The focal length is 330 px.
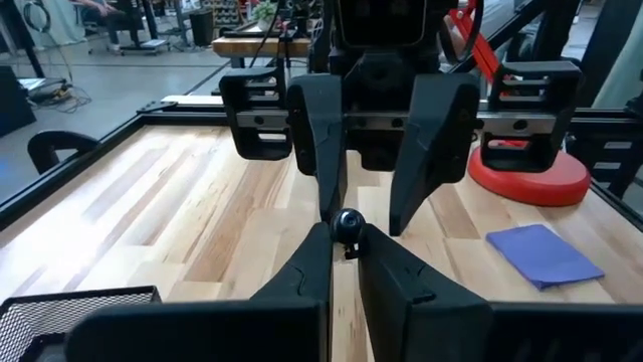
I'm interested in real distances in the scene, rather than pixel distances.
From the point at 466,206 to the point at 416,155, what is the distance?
305 millimetres

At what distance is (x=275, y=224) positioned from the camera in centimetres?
38.0

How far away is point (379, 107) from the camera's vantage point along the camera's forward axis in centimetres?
19.2

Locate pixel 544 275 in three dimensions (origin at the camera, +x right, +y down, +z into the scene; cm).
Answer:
(21.3, 8.8, 31.1)

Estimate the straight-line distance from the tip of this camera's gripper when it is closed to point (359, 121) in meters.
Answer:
0.10

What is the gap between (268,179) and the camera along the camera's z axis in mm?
466

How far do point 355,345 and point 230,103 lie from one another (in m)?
0.20

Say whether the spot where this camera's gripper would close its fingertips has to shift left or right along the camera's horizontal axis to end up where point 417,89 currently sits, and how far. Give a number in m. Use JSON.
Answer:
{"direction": "right", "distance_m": 0.038}

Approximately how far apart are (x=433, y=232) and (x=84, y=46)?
6489 millimetres

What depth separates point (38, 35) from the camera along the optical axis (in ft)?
13.99

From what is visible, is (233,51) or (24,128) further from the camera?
(24,128)

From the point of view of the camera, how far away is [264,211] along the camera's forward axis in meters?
0.40

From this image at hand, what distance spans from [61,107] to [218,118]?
365.7 centimetres

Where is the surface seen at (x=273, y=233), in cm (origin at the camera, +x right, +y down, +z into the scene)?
(-5.6, 5.6, 36.8)

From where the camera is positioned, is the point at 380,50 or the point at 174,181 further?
the point at 174,181

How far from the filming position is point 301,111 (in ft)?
0.57

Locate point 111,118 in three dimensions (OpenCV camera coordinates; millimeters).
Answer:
(-1969, -606, 2984)

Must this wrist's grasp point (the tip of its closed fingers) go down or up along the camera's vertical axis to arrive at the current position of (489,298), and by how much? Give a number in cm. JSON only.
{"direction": "down", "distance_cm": 8.5}

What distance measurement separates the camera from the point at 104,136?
55.5 centimetres

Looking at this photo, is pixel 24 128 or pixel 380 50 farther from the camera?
pixel 24 128

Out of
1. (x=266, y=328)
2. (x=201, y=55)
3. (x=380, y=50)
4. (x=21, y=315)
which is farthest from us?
(x=201, y=55)

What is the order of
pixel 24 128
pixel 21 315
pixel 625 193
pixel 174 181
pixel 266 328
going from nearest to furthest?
pixel 266 328
pixel 21 315
pixel 174 181
pixel 625 193
pixel 24 128

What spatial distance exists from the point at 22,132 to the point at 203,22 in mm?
3017

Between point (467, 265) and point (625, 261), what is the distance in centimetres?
16.4

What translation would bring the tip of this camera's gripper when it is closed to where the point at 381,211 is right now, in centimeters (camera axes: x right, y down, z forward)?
(6.1, 1.5, 29.3)

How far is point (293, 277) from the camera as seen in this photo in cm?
6.9

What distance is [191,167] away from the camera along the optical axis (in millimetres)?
496
